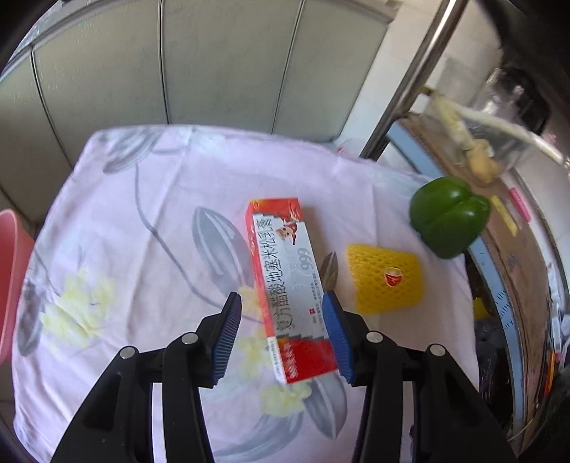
What's the distance to the point at [470, 274] from the camera position (cm)? Tell me briefly. Answer: About 26.6 cm from the camera.
What's the z-distance of the point at [390, 86] from the camera (cm)? Answer in a sentence. Answer: Its depth is about 62.1 cm.
Which one's nearer, the point at [374, 362] or the point at [275, 273]? Answer in a sentence. Answer: The point at [374, 362] is closer.
